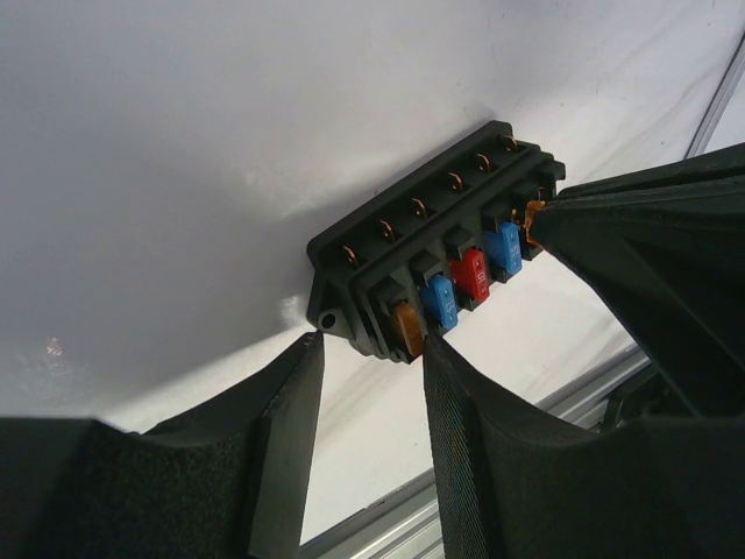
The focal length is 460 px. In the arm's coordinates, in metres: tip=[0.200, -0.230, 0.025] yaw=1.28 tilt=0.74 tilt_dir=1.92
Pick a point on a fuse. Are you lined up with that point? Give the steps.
Fuse: pixel (438, 297)
Spot straight below the gripper: (346, 330)
Gap right in the picture ≈ 0.023 m
Gap up in the picture ≈ 0.014 m
Picture right, in the arm's axes = (cos(yaw), sin(yaw)) = (cos(1.28), sin(1.28)) = (0.287, 0.958)
Picture up, in the arm's axes = (-sin(yaw), cos(yaw)) = (-0.958, 0.287)
Move = gap right * picture right + gap up * picture up = 0.023 * (0.287, 0.958) + 0.014 * (-0.958, 0.287) = (-0.007, 0.026) m
New position = tip + move = (0.200, -0.230) + (-0.007, 0.026) = (0.193, -0.204) m
Distance to move = sqrt((-0.007)^2 + 0.026^2) = 0.027 m
Lined up (within 0.02 m)? 0.027 >= 0.02, so no
